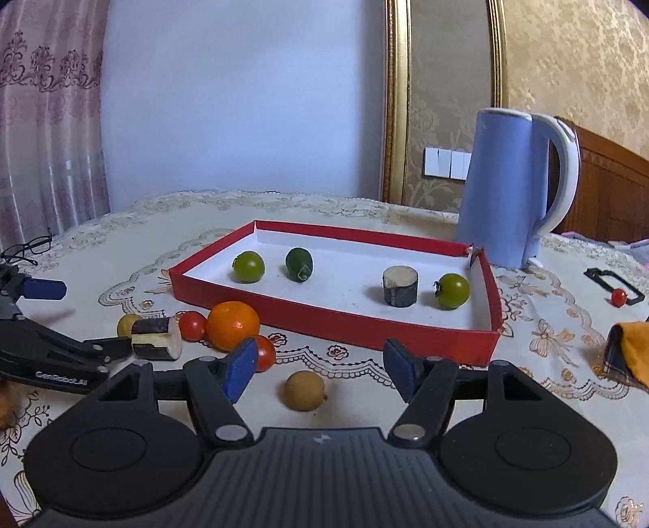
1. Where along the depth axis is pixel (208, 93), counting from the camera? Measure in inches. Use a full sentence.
Along the camera's viewing axis, pixel (208, 93) is 36.8 inches out.
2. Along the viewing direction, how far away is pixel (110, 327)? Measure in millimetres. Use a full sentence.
In camera coordinates, pixel (110, 327) has a depth of 245 millimetres.
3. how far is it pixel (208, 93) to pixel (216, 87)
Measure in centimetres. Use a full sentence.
A straight line from pixel (208, 93) to pixel (216, 87) would be 3.8 centimetres long.
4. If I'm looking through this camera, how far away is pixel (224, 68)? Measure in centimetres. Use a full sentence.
Along the camera's viewing axis, pixel (224, 68) is 89.0 centimetres out.
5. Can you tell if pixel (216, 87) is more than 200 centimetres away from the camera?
Nope
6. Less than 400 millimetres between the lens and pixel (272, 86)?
Nope
